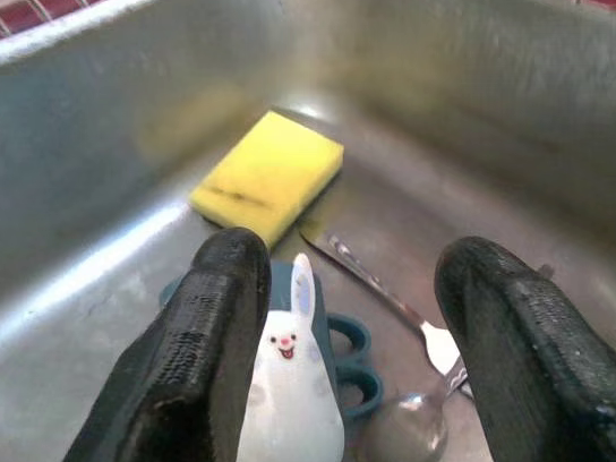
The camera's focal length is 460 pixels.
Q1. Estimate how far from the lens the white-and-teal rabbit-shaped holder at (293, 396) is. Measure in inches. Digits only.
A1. 7.1

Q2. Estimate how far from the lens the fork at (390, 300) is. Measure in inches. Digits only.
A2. 10.8

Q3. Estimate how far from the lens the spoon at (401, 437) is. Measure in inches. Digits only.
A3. 8.3

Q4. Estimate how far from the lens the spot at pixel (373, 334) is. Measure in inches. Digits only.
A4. 10.3

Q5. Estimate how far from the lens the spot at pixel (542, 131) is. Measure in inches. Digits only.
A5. 9.3

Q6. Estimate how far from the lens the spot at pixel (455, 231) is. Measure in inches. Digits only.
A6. 11.4

